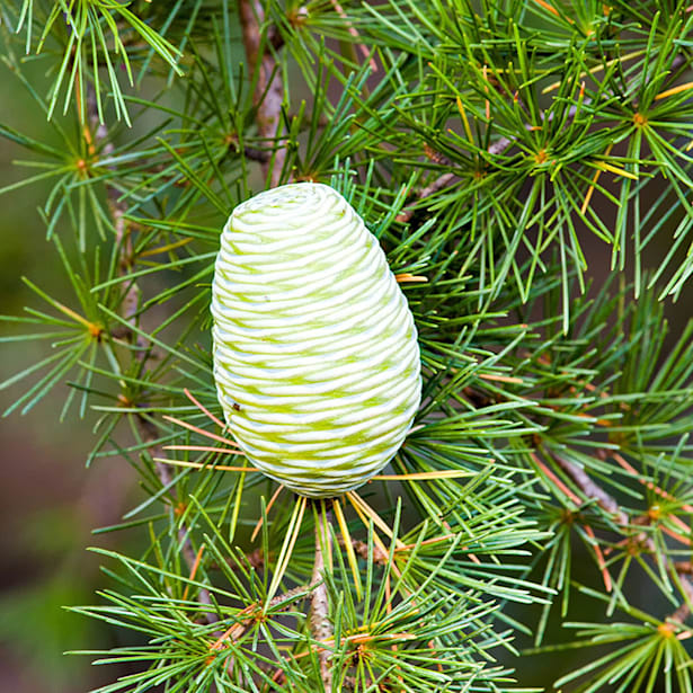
Compute the depth of the thin stem seen at <139, 338> in camera coordinates. Measure in centimeters.
Answer: The thin stem seen at <139, 338> has a depth from the camera of 40.0 centimeters.
In this image, which is closer: the spot at <357, 399> or the spot at <569, 353>?
Answer: Between the spot at <357, 399> and the spot at <569, 353>, the one closer to the camera is the spot at <357, 399>.
Of the two, the spot at <374, 32> and the spot at <280, 426>, which one is farther back?
Answer: Comparing the spot at <374, 32> with the spot at <280, 426>, the object at greater depth is the spot at <374, 32>.
Next, the distance between the spot at <569, 353> and the thin stem seen at <139, 338>. Measure in centimeters.
Answer: The straight-line distance between the spot at <569, 353> and the thin stem seen at <139, 338> is 14.2 centimeters.
